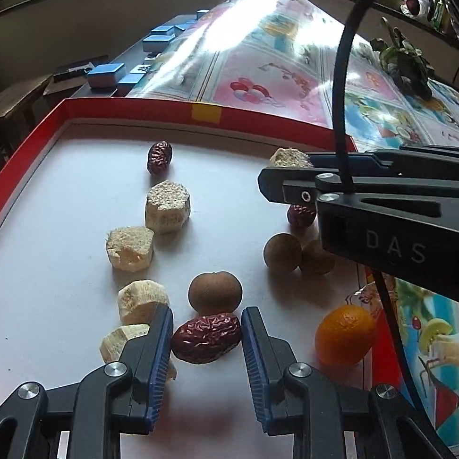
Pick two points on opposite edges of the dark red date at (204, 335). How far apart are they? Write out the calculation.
Physical size ≈ 1.9 cm
Edges: (202, 316), (209, 362)
Size in pixels = √((209 - 202)² + (362 - 316)²) = 47 px
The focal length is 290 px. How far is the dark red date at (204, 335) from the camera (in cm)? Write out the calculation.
Depth = focal length × physical size / size in pixels = 290 × 1.9 / 47 = 11.7 cm
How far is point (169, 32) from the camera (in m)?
0.394
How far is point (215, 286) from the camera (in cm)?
13.7
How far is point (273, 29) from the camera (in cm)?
33.8
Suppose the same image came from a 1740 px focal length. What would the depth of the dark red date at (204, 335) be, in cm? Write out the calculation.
Depth = focal length × physical size / size in pixels = 1740 × 1.9 / 47 = 70.3 cm
